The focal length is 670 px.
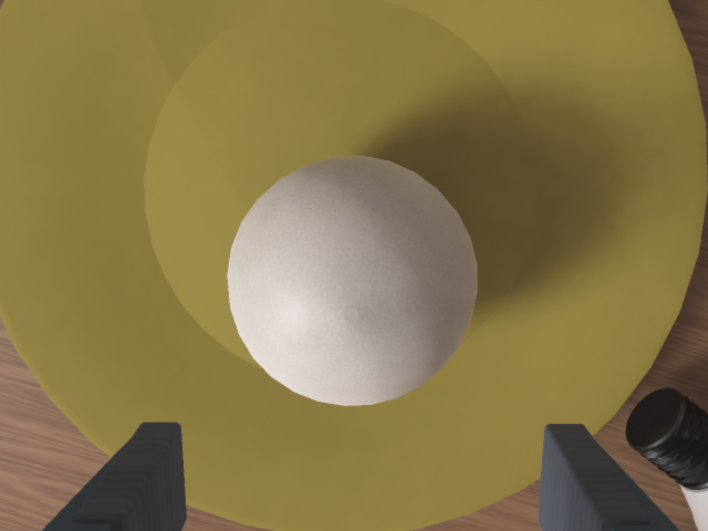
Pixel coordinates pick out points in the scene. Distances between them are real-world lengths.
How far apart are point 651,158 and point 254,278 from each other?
0.444ft

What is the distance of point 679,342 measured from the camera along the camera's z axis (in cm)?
24.9

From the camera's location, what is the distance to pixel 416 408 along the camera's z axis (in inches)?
9.72

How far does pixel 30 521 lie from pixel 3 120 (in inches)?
6.22

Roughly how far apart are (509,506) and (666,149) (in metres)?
0.147

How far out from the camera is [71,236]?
0.754ft

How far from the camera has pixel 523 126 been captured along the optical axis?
8.99 inches

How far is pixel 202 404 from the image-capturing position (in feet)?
0.802

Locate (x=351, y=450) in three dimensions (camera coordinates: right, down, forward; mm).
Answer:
(-1, 68, 247)

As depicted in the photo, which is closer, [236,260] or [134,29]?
[236,260]

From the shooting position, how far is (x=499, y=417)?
241 mm

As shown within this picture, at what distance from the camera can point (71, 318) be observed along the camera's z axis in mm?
233

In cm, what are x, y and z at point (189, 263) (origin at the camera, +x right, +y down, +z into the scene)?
(-5.9, -0.1, 24.0)

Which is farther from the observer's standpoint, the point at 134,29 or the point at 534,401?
the point at 534,401

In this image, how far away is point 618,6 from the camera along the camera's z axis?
20.5cm

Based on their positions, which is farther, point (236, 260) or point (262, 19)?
point (262, 19)

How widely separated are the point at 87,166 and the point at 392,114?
0.342ft
